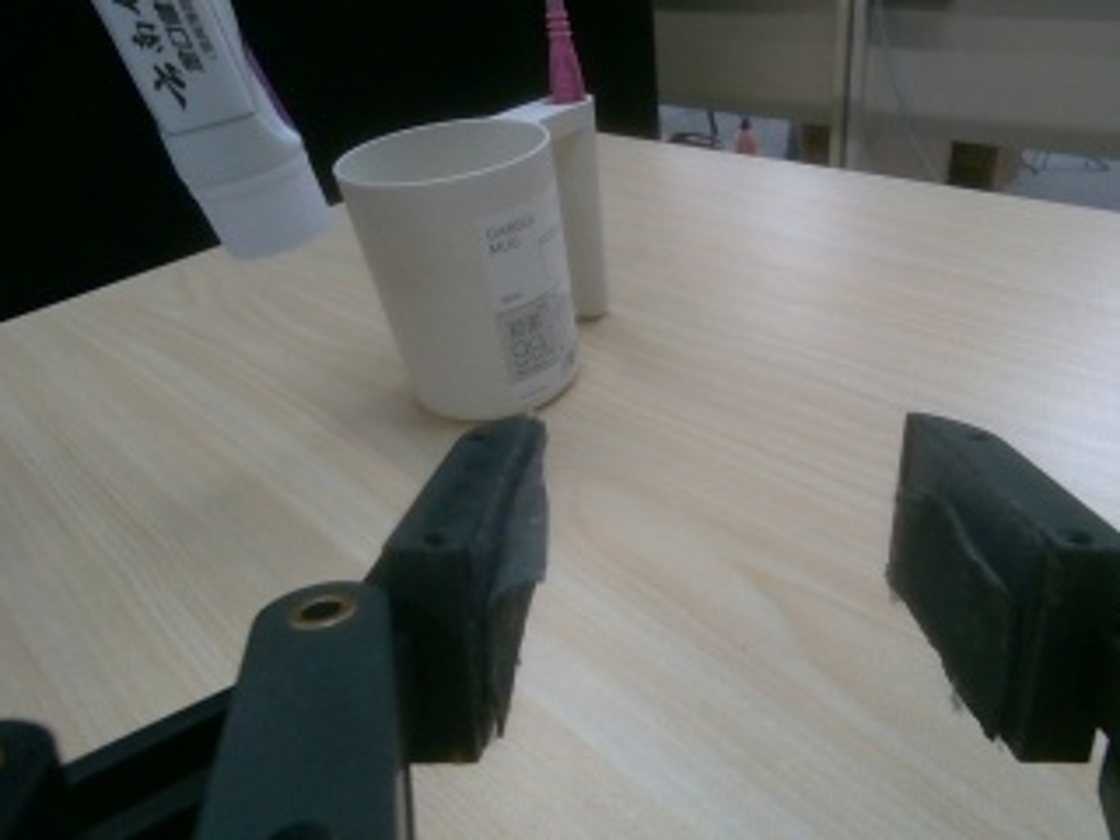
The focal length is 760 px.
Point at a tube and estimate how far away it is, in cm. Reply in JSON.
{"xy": [236, 148], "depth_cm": 18.4}
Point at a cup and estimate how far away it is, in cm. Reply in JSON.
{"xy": [446, 183], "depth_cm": 23.6}
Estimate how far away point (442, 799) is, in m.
0.172
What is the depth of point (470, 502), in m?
0.079
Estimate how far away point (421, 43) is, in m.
0.908
